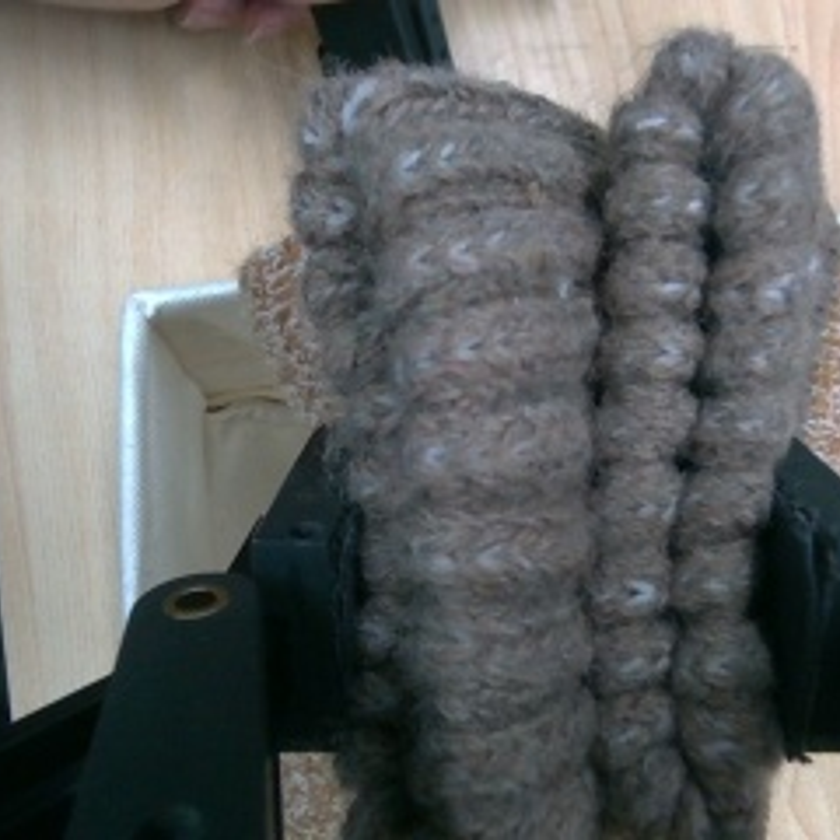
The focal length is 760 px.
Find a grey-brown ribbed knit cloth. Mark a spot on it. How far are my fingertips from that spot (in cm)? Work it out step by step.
Where the fingertips would meet: at (542, 463), depth ≈ 11.2 cm
Grey-brown ribbed knit cloth: at (568, 278), depth ≈ 7.5 cm
Forward = object depth - fingertip depth = 7.5 - 11.2 = -3.7 cm
Right of the fingertips ≈ 0.0 cm
Down from the fingertips ≈ -2.0 cm
Straight-line distance = sqrt(forward^2 + right^2 + down^2) = sqrt((-3.7)^2 + 0.0^2 + (-2.0)^2) = 4.2 cm
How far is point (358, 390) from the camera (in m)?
0.079
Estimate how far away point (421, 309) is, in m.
0.070
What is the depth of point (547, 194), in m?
0.076
